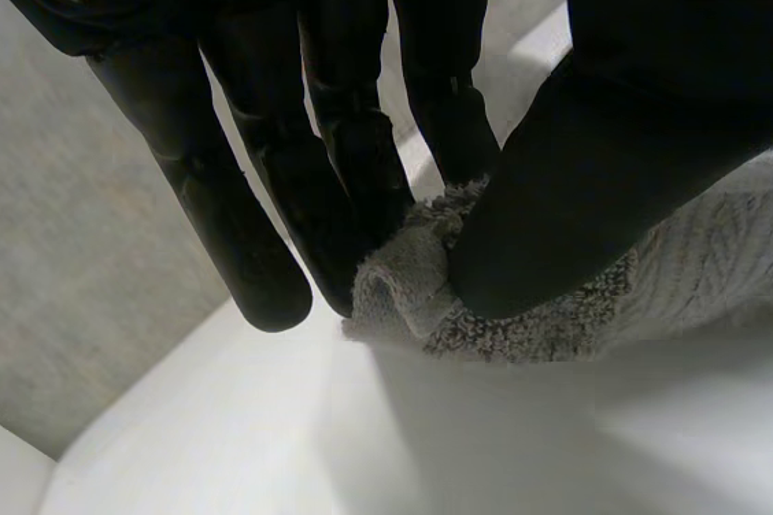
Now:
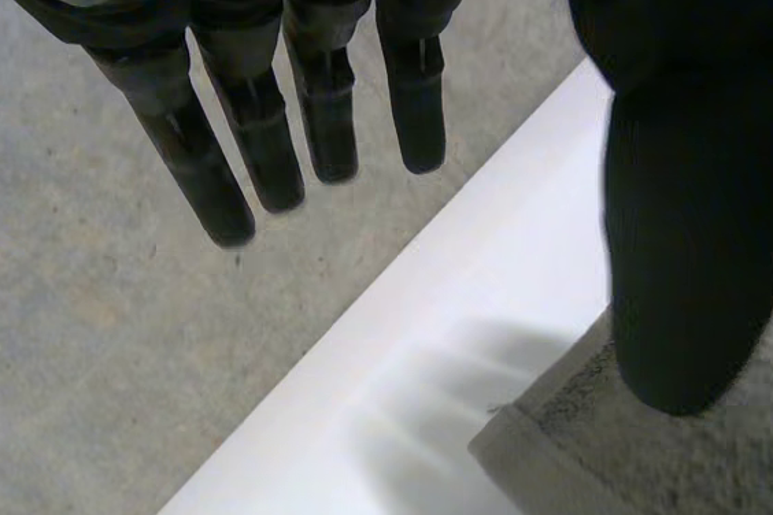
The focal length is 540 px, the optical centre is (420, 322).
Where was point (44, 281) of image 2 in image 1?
[87, 179]
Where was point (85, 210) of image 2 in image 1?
[120, 128]
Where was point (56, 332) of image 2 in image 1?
[93, 218]
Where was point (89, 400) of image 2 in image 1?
[115, 272]
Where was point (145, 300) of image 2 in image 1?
[160, 201]
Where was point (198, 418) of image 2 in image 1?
[194, 295]
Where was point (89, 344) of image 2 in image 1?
[117, 230]
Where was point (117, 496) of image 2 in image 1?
[131, 346]
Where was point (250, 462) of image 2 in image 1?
[235, 322]
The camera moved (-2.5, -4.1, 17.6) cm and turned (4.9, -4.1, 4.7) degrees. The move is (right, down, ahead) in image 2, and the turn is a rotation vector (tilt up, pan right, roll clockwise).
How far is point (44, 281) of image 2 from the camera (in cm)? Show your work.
Match in image 1: (87, 179)
Lens distortion: small
Without the rotation = (87, 179) rotated by (-4.9, 4.1, -4.7) degrees = (135, 257)
Parallax in x = 135 − 44 = 91 px
Pixels from centre = 135 − 420 = -285 px
Depth = (focal length × move right − pixels from centre × move ahead) / parallax = (540 × (-2.5) − (-285) × 17.6) / 91 = (-1350 − (-5016)) / 91 = 3666 / 91 = 40.3 cm
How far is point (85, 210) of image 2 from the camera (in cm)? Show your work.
Match in image 1: (120, 128)
Lens distortion: small
Without the rotation = (120, 128) rotated by (-4.9, 4.1, -4.7) degrees = (163, 207)
Parallax in x = 163 − 85 = 78 px
Pixels from centre = 163 − 420 = -257 px
Depth = (focal length × move right − pixels from centre × move ahead) / parallax = (540 × (-2.5) − (-257) × 17.6) / 78 = (-1350 − (-4523.2)) / 78 = 3173.2 / 78 = 40.7 cm
